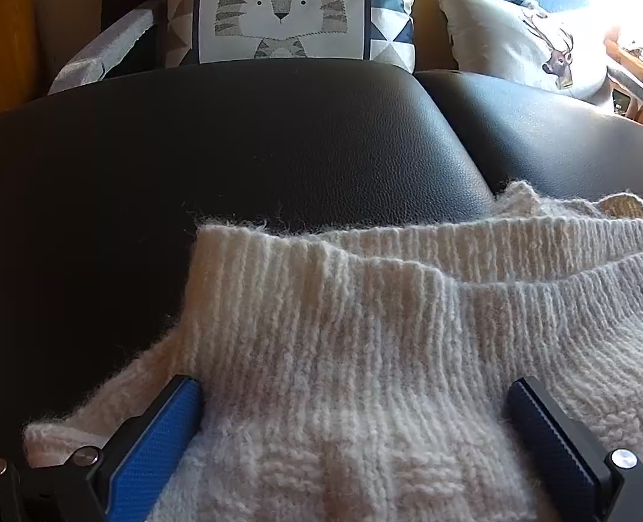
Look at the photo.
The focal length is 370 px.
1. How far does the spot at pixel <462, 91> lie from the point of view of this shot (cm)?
30.2
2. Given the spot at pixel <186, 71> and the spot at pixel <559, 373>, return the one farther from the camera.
spot at pixel <186, 71>
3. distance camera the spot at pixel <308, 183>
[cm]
19.8
